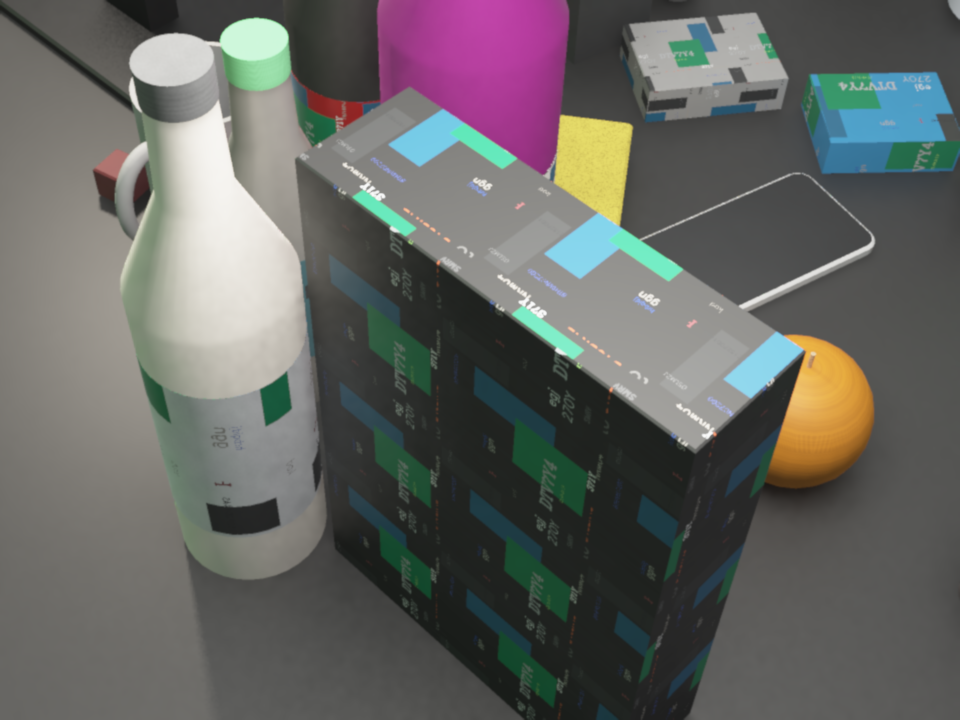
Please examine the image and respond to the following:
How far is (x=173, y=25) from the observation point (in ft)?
3.225

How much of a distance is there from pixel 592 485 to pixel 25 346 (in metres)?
0.440

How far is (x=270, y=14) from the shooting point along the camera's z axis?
0.994 metres

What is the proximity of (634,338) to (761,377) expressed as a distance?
0.043 metres

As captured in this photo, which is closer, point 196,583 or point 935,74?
point 196,583

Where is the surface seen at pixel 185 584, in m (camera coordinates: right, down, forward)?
(-0.150, 0.114, 0.709)

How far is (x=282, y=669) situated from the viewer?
0.680 meters

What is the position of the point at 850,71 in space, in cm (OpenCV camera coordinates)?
(26.2, -20.4, 98.5)

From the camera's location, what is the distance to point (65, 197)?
0.885 metres

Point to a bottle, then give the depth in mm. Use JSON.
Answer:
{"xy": [220, 333], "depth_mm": 567}

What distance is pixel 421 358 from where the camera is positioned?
1.744 ft

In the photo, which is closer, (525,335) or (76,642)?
(525,335)

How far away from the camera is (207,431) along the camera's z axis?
2.015ft

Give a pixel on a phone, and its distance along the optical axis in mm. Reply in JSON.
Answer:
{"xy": [766, 241], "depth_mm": 864}

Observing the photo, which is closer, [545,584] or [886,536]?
[545,584]

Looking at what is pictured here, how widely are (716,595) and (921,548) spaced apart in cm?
21.4

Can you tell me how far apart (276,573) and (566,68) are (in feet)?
1.456

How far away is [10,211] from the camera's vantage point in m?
0.876

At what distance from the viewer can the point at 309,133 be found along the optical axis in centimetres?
75.3
